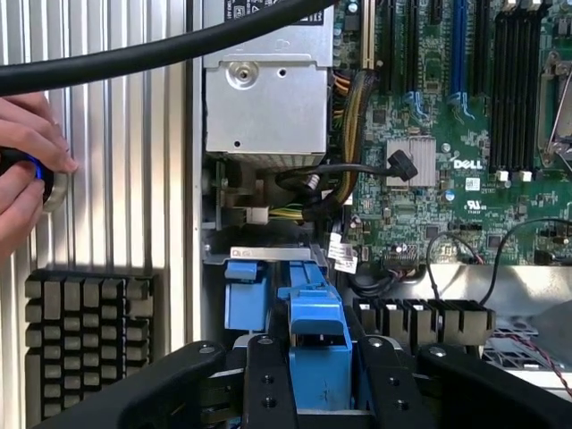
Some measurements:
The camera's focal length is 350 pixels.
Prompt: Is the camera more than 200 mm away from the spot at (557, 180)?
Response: Yes.

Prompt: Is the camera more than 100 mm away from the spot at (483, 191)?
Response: Yes.

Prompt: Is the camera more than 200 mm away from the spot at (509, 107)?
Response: Yes.

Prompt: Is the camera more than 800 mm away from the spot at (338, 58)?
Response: No.

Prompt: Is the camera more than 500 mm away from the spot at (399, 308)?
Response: No.

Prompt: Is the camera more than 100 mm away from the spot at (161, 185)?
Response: Yes.

